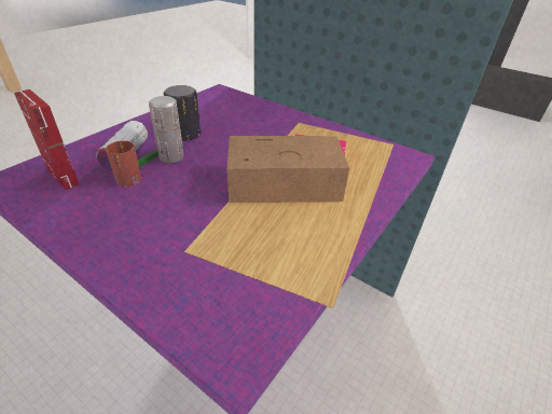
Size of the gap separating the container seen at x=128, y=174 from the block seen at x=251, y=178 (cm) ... 17.9
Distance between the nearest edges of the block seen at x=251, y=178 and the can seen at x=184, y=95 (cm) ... 15.5
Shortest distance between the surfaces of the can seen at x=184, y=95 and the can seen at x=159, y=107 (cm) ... 5.0
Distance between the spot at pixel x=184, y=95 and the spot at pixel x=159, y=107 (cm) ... 11.6
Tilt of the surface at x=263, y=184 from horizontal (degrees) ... 90
